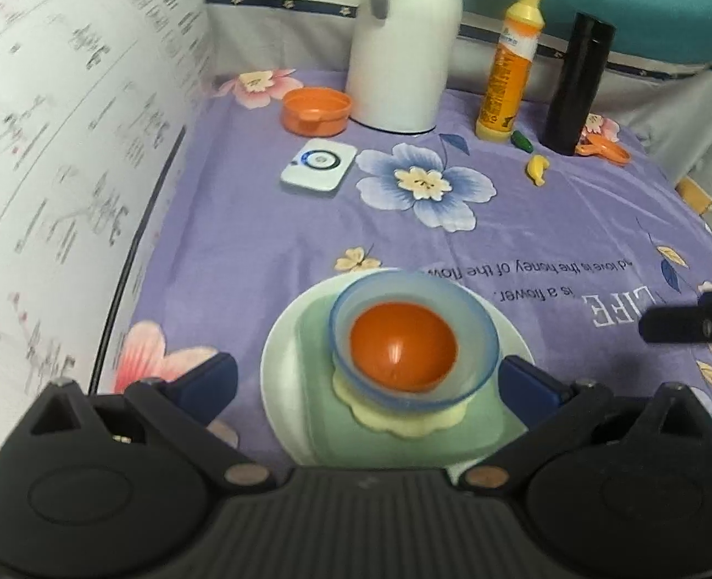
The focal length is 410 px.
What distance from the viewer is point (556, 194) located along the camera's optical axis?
47.2cm

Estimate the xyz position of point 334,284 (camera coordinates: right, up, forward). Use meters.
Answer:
(-0.016, 0.004, 0.301)

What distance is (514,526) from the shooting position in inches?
1.95

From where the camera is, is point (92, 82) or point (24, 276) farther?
point (92, 82)

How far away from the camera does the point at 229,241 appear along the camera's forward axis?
1.126 ft

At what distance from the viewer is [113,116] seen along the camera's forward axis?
311 millimetres

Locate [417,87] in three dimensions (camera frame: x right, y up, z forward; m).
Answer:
(0.080, 0.263, 0.483)

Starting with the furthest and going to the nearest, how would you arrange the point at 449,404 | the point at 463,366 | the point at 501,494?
1. the point at 463,366
2. the point at 449,404
3. the point at 501,494

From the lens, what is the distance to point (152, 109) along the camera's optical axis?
1.212ft

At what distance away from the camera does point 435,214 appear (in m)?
0.41

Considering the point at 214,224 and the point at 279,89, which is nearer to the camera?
the point at 214,224

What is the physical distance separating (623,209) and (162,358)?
0.57m

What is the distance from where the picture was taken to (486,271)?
354 millimetres

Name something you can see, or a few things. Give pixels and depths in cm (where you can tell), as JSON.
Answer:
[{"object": "white plate", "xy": [279, 362], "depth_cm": 25.2}, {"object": "green square plate", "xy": [318, 400], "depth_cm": 24.4}, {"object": "clear blue bowl", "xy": [471, 334]}, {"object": "orange lid", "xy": [315, 111]}, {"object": "pale yellow scalloped dish", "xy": [405, 425], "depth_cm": 23.1}, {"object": "orange bowl", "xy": [402, 348], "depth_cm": 25.5}]

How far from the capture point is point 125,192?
32.8cm

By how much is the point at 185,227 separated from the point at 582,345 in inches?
14.34

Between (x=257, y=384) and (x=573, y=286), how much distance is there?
0.30 meters

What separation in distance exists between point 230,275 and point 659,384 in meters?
0.38
